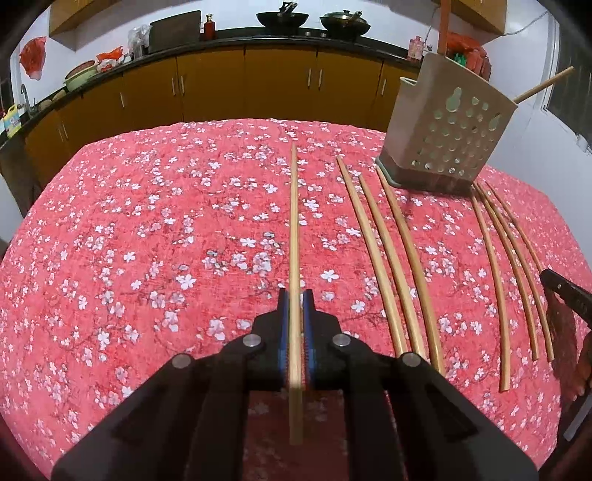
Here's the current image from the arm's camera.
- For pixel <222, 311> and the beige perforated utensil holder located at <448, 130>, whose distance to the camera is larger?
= beige perforated utensil holder located at <448, 130>
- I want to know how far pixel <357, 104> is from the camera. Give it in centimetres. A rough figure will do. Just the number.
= 112
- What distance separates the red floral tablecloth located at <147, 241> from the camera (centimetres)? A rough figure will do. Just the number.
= 15
